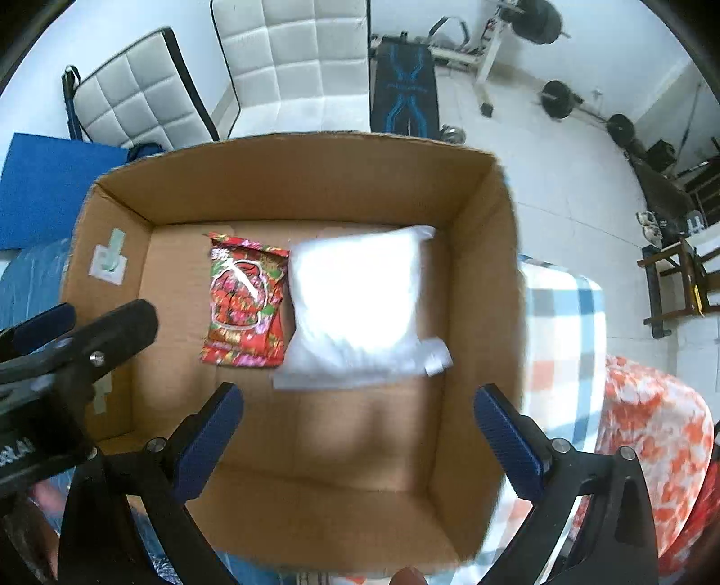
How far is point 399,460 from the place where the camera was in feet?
0.598

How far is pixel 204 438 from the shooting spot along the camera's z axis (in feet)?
0.225

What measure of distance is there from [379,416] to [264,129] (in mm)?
709

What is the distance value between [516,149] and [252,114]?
3.891ft

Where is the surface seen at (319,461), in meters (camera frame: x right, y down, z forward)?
(-0.031, 0.118, 0.181)

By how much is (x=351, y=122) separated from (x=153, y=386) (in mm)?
682

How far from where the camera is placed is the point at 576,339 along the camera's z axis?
0.208 metres

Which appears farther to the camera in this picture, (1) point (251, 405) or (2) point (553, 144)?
(2) point (553, 144)

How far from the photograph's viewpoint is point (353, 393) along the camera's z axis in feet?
0.622

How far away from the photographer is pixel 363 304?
0.176 meters

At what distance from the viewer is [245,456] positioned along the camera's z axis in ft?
0.588

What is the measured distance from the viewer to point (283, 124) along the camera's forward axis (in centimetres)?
58.7

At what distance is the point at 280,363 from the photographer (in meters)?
0.189

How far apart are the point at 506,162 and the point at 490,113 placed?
34.6 cm

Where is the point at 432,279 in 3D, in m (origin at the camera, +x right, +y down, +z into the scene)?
(0.052, -0.017, 0.197)

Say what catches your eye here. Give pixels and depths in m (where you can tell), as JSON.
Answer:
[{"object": "orange floral fabric", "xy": [653, 423]}, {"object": "pouch", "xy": [360, 311], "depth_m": 0.176}, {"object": "snack bag", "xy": [245, 299], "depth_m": 0.194}, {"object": "checked cloth", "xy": [558, 333], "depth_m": 0.208}]

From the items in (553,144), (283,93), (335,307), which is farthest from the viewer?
(553,144)

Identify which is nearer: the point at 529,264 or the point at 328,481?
the point at 328,481
